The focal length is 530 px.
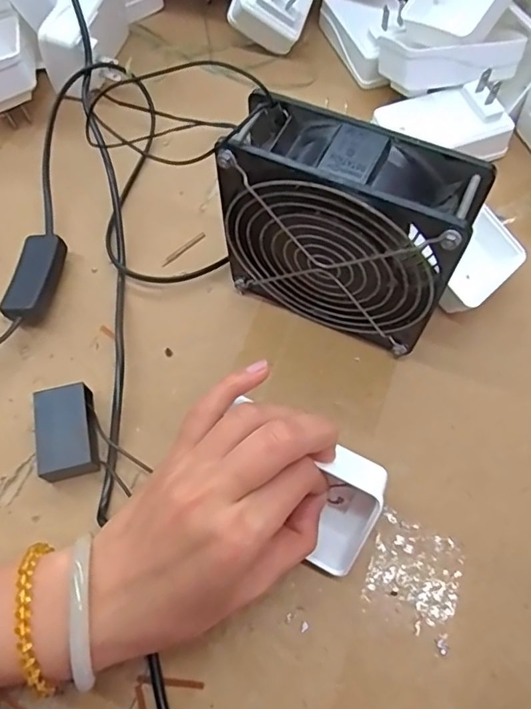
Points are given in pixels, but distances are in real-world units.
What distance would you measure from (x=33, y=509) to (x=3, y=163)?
257 millimetres

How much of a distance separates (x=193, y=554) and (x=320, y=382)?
5.41 inches

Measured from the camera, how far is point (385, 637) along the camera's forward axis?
0.847 feet

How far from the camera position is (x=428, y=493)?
11.31 inches

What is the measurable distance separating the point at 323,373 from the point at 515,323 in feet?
0.405

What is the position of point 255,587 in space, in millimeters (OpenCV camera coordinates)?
(-4, 103, 237)

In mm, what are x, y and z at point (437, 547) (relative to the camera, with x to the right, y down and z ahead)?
(89, 99, 276)

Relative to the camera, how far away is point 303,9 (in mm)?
406

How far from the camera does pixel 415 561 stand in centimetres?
27.3

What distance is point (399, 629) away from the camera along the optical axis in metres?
0.259

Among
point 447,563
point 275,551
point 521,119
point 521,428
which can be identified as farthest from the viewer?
point 521,119

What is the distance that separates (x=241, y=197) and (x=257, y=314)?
9.3 centimetres

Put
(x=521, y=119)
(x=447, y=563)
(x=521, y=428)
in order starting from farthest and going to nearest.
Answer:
(x=521, y=119), (x=521, y=428), (x=447, y=563)

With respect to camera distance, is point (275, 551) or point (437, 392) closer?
point (275, 551)

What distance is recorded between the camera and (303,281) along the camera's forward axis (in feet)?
0.974

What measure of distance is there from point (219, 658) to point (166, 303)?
203 mm

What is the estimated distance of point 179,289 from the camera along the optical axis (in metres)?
0.345

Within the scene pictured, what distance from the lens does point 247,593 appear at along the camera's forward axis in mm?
235

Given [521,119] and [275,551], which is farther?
[521,119]

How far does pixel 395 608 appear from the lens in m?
0.263

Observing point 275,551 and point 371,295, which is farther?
point 371,295

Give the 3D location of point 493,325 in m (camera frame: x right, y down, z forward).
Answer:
(0.141, -0.018, 0.329)

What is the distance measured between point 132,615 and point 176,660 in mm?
57
